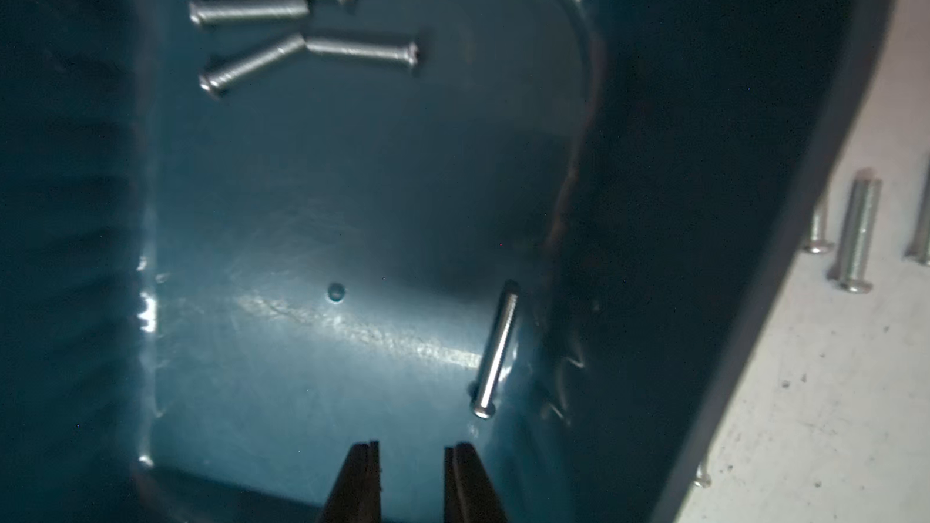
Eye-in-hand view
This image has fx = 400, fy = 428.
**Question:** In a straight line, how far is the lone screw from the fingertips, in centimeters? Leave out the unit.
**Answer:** 5.3

